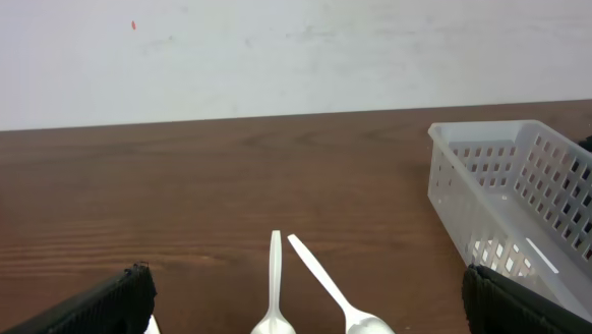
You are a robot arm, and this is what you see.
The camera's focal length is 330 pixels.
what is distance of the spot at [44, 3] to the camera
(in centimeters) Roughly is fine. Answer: 50 cm.
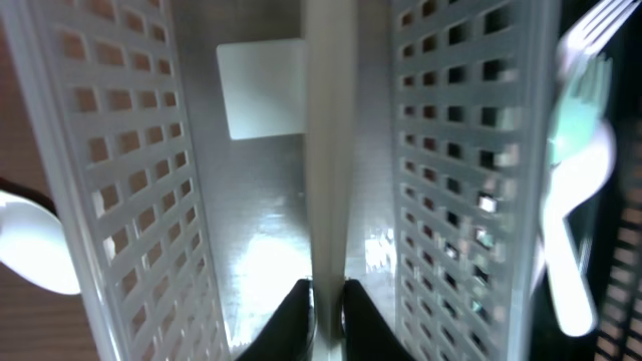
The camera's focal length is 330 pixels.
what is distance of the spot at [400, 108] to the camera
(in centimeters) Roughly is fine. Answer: 16 cm.
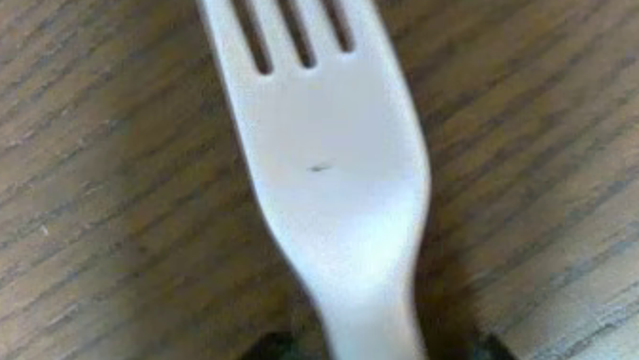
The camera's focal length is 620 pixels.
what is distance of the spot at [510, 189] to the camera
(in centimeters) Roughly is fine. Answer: 9 cm.
